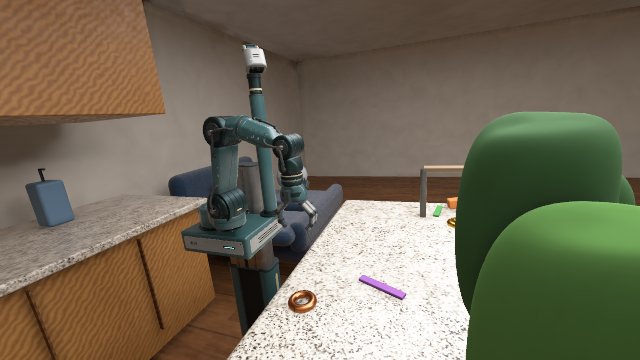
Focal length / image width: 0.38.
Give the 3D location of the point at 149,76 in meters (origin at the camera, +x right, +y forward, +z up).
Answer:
(-1.103, 1.659, 0.670)

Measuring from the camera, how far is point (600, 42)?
14.392 ft

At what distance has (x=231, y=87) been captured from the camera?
401.7cm

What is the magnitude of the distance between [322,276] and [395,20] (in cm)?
423.9

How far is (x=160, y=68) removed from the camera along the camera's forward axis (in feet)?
9.485

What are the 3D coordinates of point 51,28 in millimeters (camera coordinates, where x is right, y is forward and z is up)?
(-1267, 1209, 715)

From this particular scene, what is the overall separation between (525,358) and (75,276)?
6.011ft

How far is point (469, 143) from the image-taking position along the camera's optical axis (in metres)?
5.423

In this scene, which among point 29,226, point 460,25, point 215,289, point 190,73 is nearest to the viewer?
point 29,226

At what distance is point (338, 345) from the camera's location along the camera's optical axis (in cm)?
64.1

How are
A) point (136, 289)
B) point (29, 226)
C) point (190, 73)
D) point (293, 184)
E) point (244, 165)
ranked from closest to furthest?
1. point (293, 184)
2. point (244, 165)
3. point (136, 289)
4. point (29, 226)
5. point (190, 73)

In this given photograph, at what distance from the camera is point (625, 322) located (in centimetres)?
10.9

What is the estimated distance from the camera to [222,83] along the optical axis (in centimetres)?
382.8

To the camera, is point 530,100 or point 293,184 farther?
point 530,100

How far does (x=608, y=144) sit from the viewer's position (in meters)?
0.151

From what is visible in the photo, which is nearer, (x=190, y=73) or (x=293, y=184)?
(x=293, y=184)

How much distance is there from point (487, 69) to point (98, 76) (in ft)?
19.565

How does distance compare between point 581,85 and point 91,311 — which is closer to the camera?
point 91,311

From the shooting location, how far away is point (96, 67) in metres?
1.382

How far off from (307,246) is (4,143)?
2.314 m

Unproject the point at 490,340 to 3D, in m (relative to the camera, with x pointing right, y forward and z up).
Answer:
(0.095, 0.143, -0.090)

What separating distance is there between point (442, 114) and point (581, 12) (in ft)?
8.234

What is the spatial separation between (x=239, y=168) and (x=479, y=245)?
94.3cm
